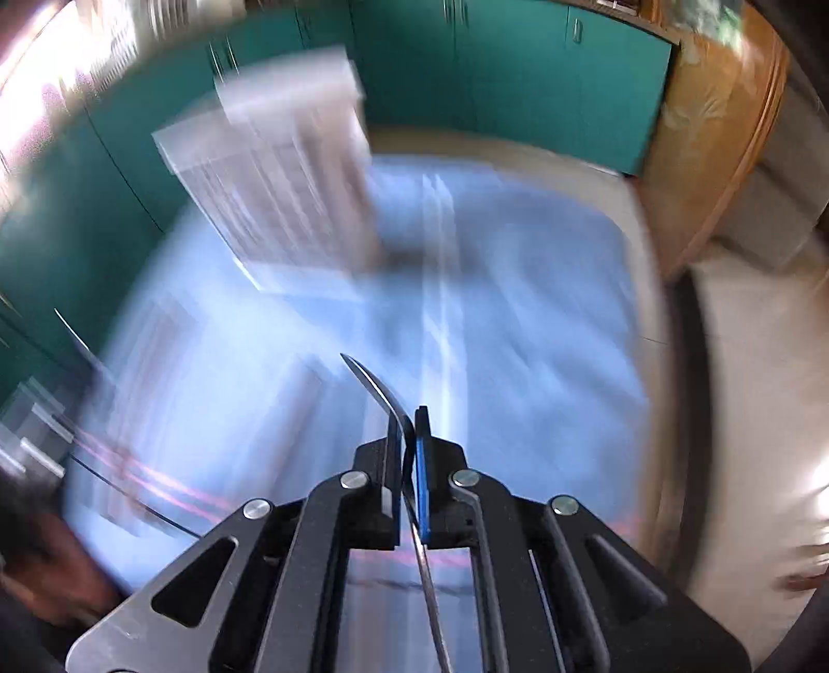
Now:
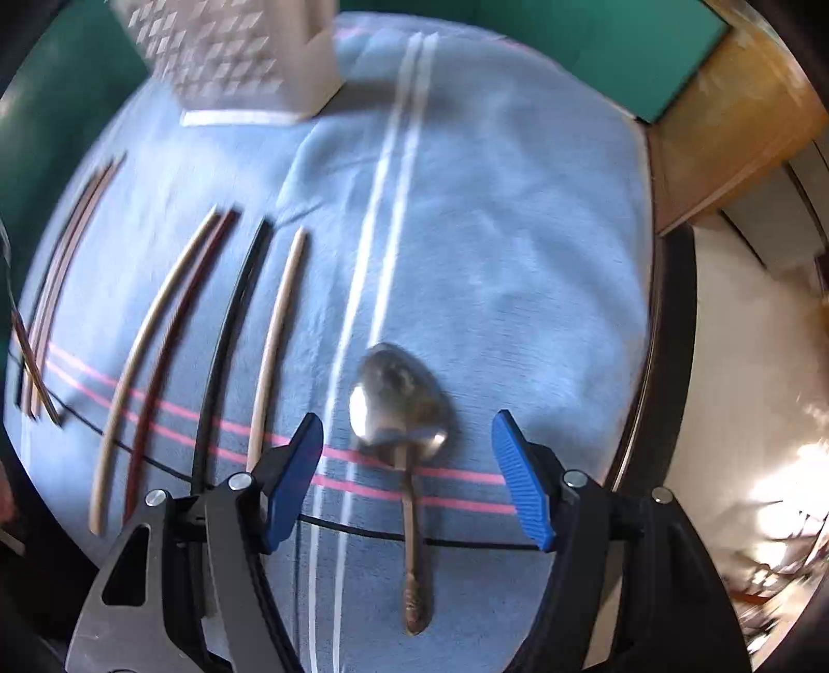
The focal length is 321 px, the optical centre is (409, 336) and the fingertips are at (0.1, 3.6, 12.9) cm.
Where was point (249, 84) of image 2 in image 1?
[306, 245]
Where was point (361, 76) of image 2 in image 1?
[393, 229]
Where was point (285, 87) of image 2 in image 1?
[339, 250]
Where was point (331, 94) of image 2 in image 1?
[374, 250]
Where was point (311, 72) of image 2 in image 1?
[361, 237]
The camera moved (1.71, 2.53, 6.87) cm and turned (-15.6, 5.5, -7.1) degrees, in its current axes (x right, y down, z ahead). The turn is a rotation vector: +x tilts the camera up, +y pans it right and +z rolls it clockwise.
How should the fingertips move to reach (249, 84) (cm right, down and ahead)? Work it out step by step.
Same point in image 1: (306, 245)
Lens distortion: too large to triangulate
Depth ~ 15.5 cm
Right of the camera ~ -11.6 cm
Down from the camera ~ -18.3 cm
Offset = (right, down, depth) - fingertips = (-11.6, -18.3, 15.5) - (0.1, 3.6, 12.9) = (-11.7, -21.9, 2.6) cm
Would the fingertips close on that exact spot? no
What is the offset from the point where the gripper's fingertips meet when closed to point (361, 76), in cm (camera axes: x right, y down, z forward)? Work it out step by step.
Same point in image 1: (393, 229)
Lens distortion: too large to triangulate
Depth ~ 18.7 cm
Right of the camera ~ -3.7 cm
Down from the camera ~ -20.3 cm
Offset = (right, down, depth) - fingertips = (-3.7, -20.3, 18.7) - (0.1, 3.6, 12.9) = (-3.8, -23.9, 5.8) cm
Would the fingertips close on that exact spot? no
